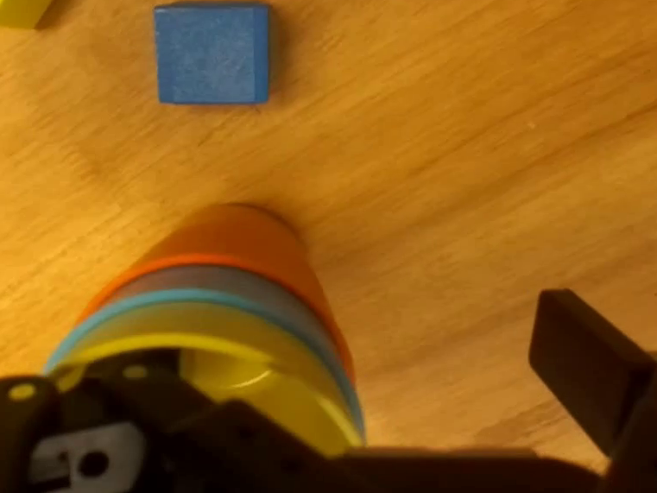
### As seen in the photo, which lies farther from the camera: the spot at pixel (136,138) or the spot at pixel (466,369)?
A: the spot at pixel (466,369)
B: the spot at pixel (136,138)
A

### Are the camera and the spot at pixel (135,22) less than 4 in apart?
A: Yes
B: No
B

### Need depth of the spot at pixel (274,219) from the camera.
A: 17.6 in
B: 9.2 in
B

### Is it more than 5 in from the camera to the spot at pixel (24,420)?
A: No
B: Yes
A

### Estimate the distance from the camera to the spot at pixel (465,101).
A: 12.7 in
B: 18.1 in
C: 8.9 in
C

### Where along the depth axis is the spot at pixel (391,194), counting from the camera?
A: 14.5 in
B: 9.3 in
B

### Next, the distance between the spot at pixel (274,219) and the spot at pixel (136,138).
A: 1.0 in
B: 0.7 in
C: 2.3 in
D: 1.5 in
C

